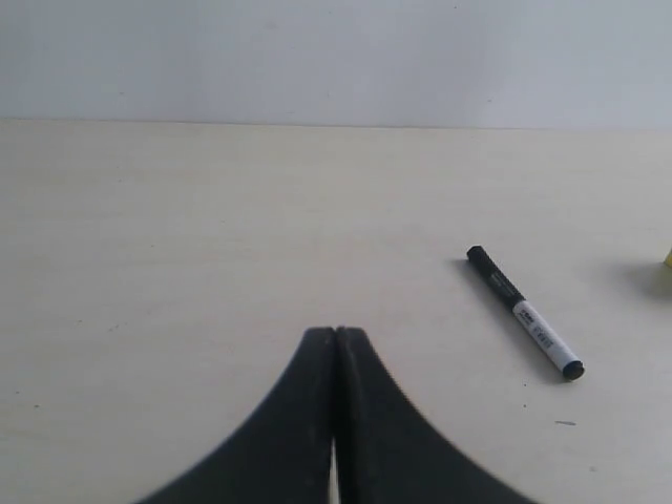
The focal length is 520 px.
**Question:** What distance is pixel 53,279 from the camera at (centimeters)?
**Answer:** 39 cm

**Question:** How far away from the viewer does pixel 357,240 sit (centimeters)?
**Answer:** 48 cm

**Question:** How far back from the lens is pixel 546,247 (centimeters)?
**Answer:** 51 cm

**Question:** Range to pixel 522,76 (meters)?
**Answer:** 0.74 m

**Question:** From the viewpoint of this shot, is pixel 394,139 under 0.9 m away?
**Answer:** Yep

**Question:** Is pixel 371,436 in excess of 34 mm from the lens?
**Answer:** Yep

